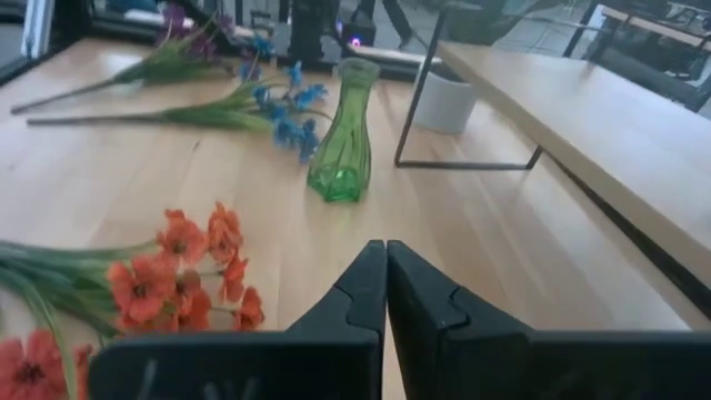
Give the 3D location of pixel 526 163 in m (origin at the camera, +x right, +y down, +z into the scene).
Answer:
(0.234, -0.049, 0.501)

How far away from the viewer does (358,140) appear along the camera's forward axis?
13.55 inches

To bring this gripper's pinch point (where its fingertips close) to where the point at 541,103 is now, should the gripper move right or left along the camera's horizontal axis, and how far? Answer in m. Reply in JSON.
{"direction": "right", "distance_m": 0.120}

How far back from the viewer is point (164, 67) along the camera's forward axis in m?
0.488

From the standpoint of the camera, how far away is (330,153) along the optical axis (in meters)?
0.349

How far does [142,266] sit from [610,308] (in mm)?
365

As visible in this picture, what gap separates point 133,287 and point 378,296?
0.588 feet

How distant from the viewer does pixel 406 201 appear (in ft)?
1.259

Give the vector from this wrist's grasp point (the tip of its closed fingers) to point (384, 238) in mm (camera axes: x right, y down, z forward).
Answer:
(15, 17, 224)

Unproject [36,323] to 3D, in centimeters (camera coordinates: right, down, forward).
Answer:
(-19.2, 7.5, 21.5)

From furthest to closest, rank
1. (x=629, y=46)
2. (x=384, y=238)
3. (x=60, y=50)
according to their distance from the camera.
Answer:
(x=629, y=46) > (x=60, y=50) > (x=384, y=238)

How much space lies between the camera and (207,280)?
0.212 meters

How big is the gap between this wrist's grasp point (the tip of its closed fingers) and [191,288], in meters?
0.147

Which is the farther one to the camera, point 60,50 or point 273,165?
point 60,50

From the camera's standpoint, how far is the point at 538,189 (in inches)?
17.83

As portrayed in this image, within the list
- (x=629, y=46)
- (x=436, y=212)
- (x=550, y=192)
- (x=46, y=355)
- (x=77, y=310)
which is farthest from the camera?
(x=629, y=46)

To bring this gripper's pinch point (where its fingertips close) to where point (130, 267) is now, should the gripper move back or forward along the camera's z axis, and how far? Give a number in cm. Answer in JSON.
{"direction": "forward", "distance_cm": 8.9}

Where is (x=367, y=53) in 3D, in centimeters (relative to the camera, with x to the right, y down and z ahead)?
(1.9, -27.7, 68.8)

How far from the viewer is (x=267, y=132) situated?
0.439m

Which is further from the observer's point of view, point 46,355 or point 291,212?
point 291,212

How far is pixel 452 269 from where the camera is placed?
0.318 m

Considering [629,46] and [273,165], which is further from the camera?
[629,46]

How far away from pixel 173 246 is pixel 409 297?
181mm

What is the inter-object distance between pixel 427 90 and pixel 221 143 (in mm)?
283

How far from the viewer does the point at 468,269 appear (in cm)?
32.1

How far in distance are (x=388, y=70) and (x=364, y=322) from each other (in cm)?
64.9

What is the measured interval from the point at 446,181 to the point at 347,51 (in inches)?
13.56
